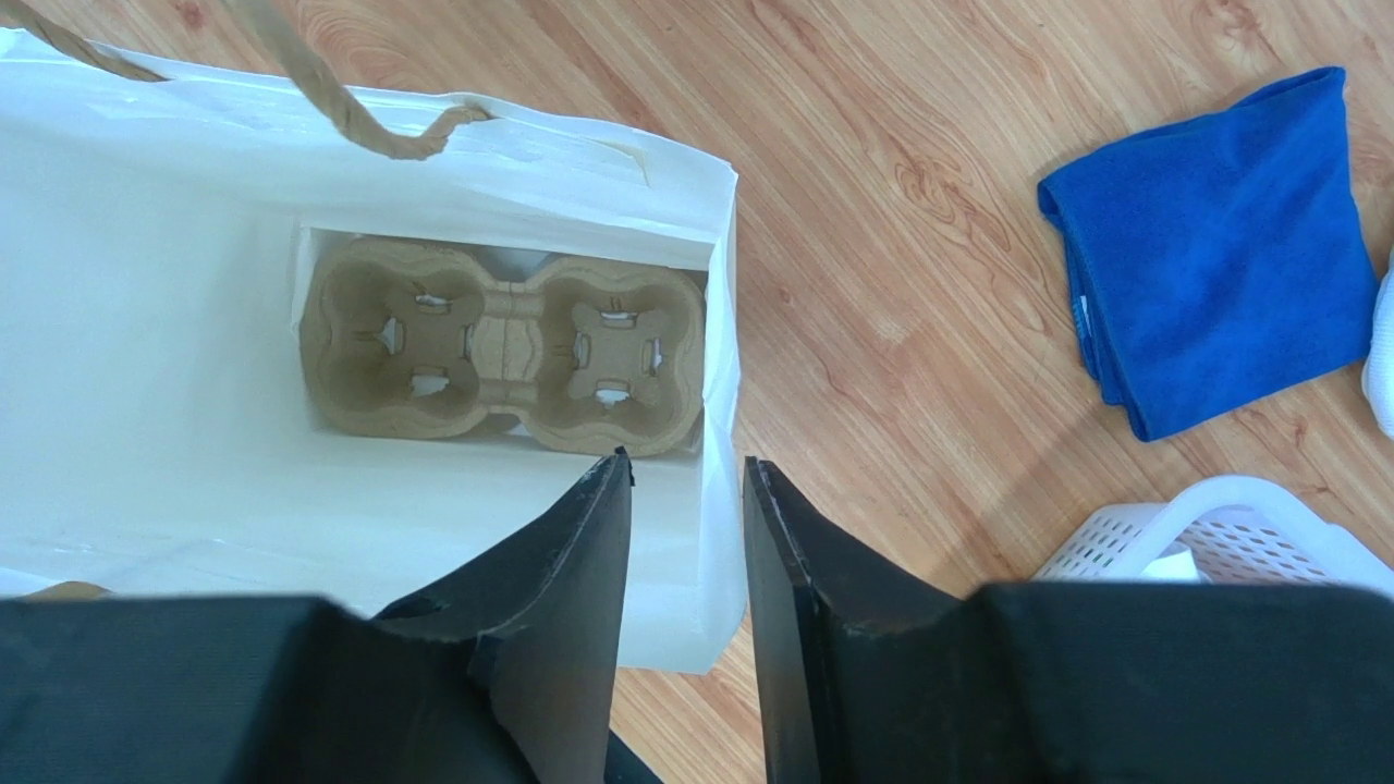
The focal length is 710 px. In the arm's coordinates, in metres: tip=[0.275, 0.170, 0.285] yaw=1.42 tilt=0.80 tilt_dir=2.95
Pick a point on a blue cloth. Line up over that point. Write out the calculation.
Blue cloth: at (1219, 246)
Going straight down, the gripper lands at: (675, 382)
Offset right in the image ≈ 0.297 m
Offset up in the image ≈ 0.073 m
Image right, in the arm's axes = (cos(yaw), sin(yaw)) = (cos(1.42), sin(1.42)) = (0.150, 0.989)
Image up, in the arm's axes = (-sin(yaw), cos(yaw)) = (-0.989, 0.150)
Move = offset right * image right + offset up * image up = 0.297 * (0.150, 0.989) + 0.073 * (-0.989, 0.150) = (-0.028, 0.305) m
New position = tip + move = (0.275, 0.170) + (-0.028, 0.305) = (0.247, 0.475) m
Distance to move = sqrt((-0.028)^2 + 0.305^2) = 0.306 m
Already lined up (within 0.02 m)? 0.306 >= 0.02, so no
